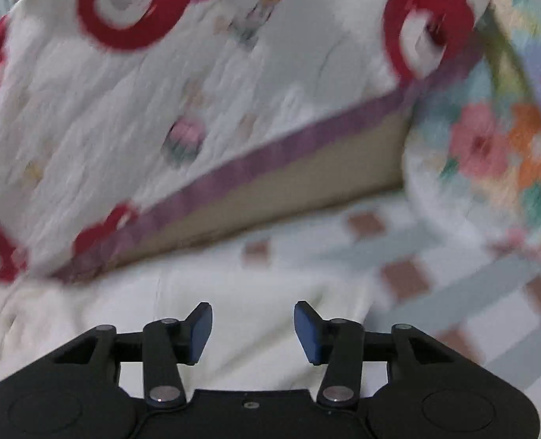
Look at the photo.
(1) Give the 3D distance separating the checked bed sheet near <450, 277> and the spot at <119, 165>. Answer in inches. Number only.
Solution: 20.4
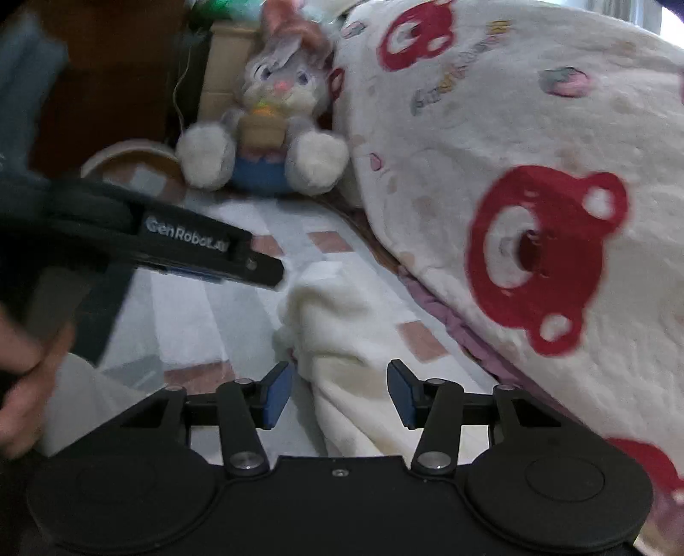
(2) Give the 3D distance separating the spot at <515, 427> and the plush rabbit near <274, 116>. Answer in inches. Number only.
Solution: 21.9
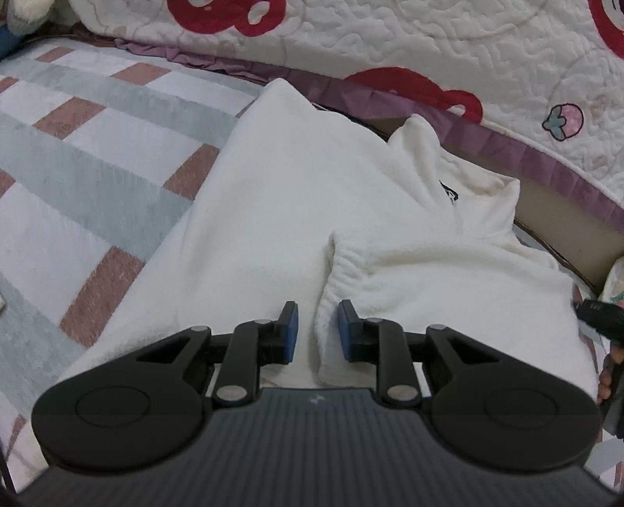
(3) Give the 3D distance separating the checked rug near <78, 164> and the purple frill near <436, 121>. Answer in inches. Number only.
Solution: 16.2
